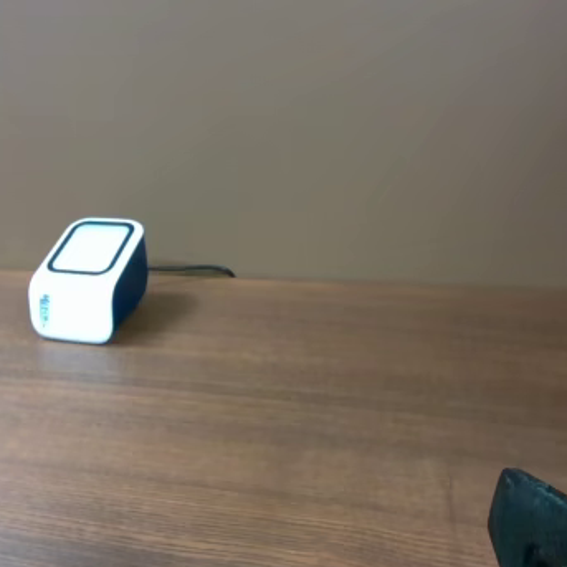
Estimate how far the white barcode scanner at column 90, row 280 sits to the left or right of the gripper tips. 13.6 cm left
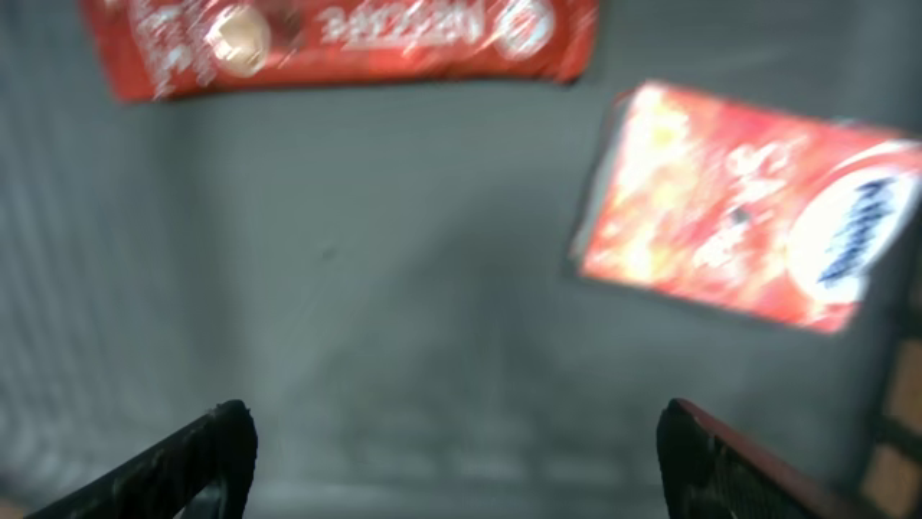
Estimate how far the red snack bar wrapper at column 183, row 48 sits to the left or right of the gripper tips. 9.1 cm left
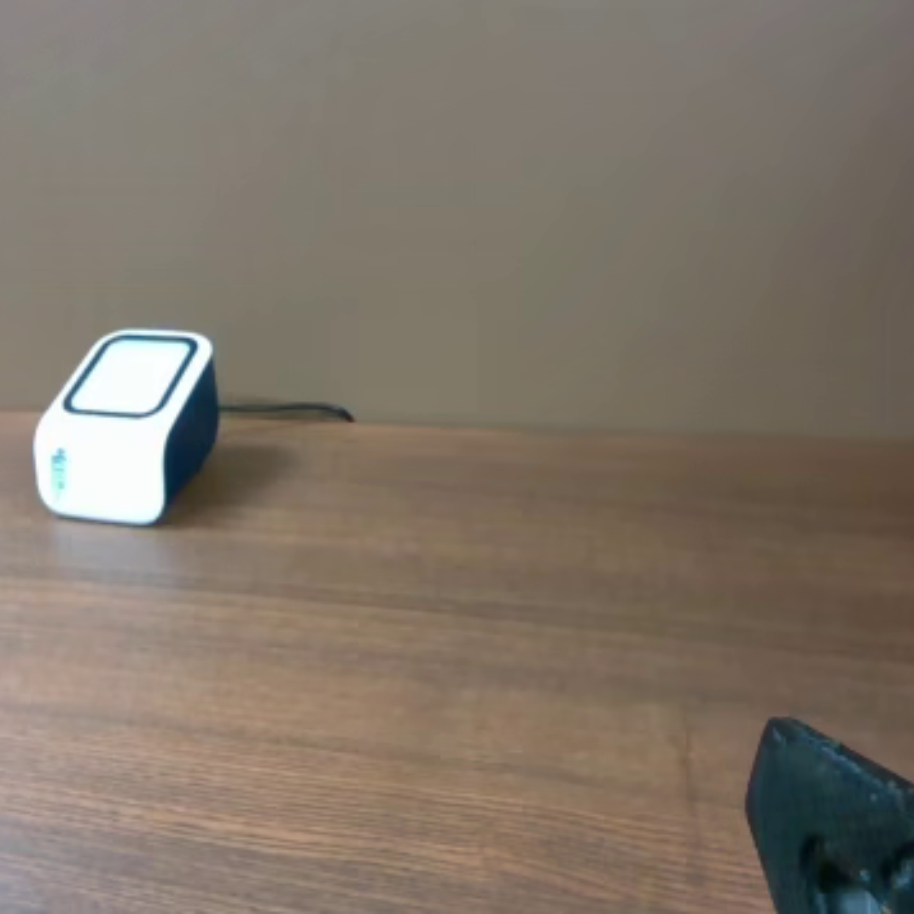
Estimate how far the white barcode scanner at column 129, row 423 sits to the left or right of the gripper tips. 13.6 cm left
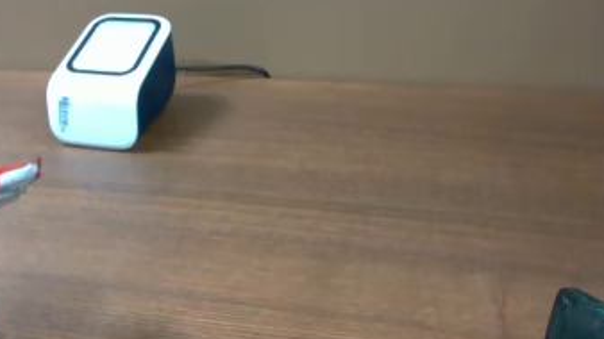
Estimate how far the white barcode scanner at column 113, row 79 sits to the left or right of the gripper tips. 13.6 cm left
